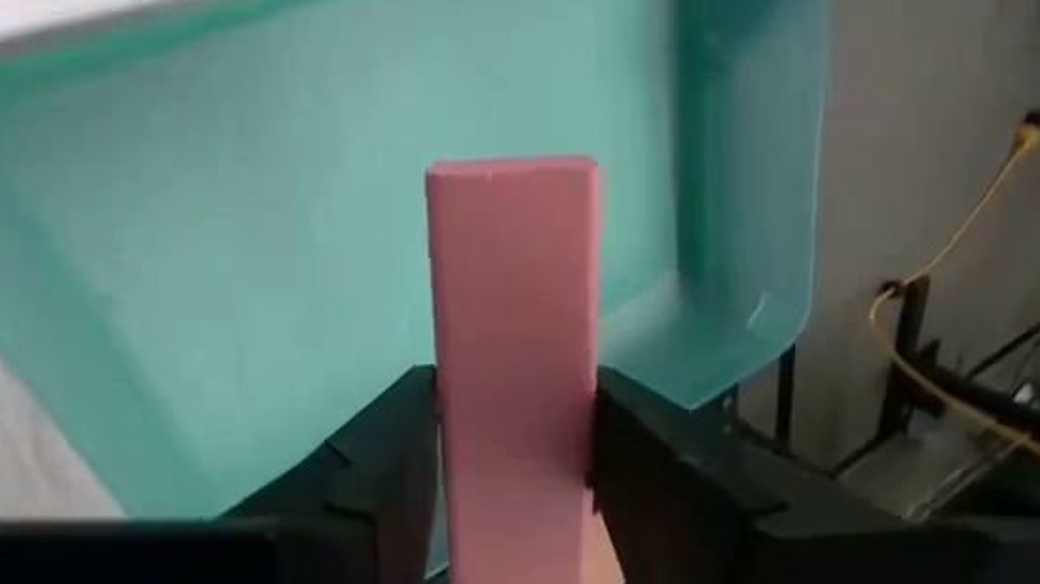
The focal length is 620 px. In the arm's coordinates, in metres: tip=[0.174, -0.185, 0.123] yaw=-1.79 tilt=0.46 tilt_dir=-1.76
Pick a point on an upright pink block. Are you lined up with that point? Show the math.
Upright pink block: pixel (511, 365)
Where the gripper would land: (503, 401)
Gap right in the image: about -0.005 m
Gap up in the image: about 0.012 m
Image right, in the arm's axes = (cos(yaw), sin(yaw)) = (cos(-1.79), sin(-1.79)) = (-0.217, -0.976)
Image up, in the arm's axes = (-sin(yaw), cos(yaw)) = (0.976, -0.217)
Move = gap right * image right + gap up * image up = -0.005 * (-0.217, -0.976) + 0.012 * (0.976, -0.217) = (0.013, 0.002) m
Target = tip + move = (0.174, -0.185) + (0.013, 0.002) = (0.187, -0.183) m
Length of the move = sqrt(0.013^2 + 0.002^2) = 0.013 m
Lined up (within 0.02 m)? 0.013 < 0.02, so yes
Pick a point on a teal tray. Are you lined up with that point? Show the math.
Teal tray: pixel (219, 279)
Where the gripper would land: (503, 401)
Gap right in the image: about -0.031 m
Gap up in the image: about -0.011 m (as if seen from straight overhead; perspective puts the point's pixel above the landing spot)
Image right, in the arm's axes = (cos(yaw), sin(yaw)) = (cos(-1.79), sin(-1.79)) = (-0.217, -0.976)
Image up, in the arm's axes = (-sin(yaw), cos(yaw)) = (0.976, -0.217)
Move = gap right * image right + gap up * image up = -0.031 * (-0.217, -0.976) + (-0.011) * (0.976, -0.217) = (-0.004, 0.033) m
Target = tip + move = (0.174, -0.185) + (-0.004, 0.033) = (0.170, -0.152) m
Length of the move = sqrt((-0.004)^2 + 0.033^2) = 0.033 m
Lined up (within 0.02 m)? 0.033 >= 0.02, so no
